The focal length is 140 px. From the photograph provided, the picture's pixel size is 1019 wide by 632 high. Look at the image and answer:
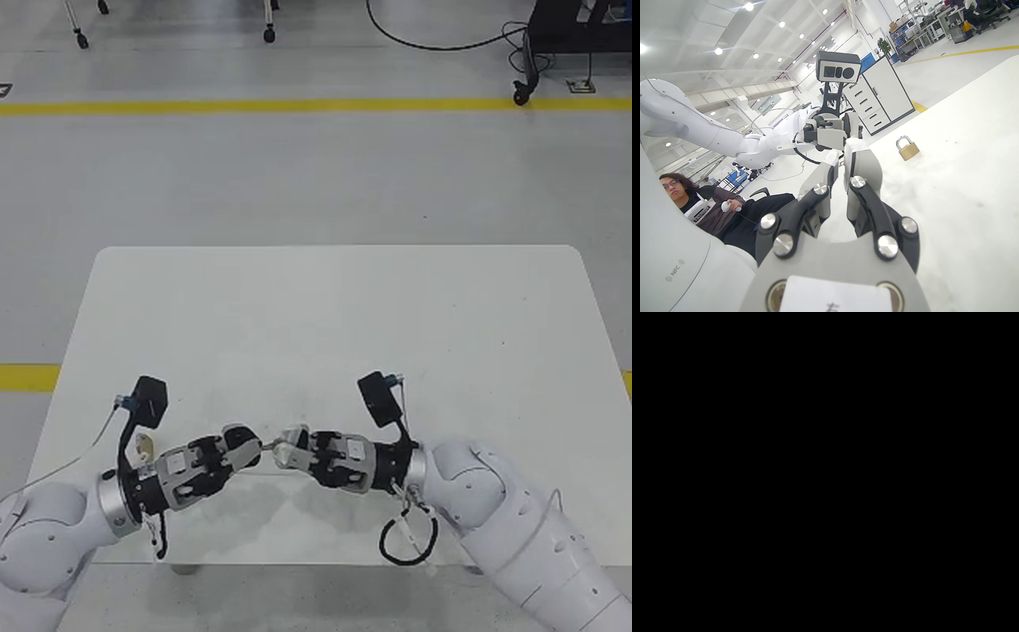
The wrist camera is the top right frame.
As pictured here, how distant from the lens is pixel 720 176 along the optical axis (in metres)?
5.283

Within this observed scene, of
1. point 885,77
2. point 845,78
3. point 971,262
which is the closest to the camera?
point 971,262

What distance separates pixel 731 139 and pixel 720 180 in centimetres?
629.0

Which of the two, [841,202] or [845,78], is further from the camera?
[841,202]

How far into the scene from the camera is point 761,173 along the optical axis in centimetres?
517.1

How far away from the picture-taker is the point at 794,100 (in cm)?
664.1

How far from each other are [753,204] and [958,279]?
1.224 meters

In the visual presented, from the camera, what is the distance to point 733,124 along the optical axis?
5734 millimetres

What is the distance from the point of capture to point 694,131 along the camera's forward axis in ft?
1.267

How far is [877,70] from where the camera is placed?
1909 millimetres

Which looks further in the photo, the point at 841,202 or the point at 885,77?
the point at 885,77

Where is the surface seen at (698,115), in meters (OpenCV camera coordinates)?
(-0.400, -0.095, 0.396)

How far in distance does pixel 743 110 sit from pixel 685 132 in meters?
5.884

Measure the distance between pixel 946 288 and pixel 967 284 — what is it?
0.022 meters

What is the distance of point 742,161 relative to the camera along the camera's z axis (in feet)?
1.531

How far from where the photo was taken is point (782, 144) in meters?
0.419

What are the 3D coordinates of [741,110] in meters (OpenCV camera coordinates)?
(-3.456, -1.426, 5.269)

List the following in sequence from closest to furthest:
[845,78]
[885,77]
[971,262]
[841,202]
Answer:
1. [971,262]
2. [845,78]
3. [841,202]
4. [885,77]

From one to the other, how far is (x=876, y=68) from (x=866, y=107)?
1.733 feet

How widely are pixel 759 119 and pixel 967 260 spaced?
22.352 ft

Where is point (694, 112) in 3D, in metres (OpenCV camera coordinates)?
(-0.406, -0.103, 0.387)

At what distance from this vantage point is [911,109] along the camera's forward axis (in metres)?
2.102
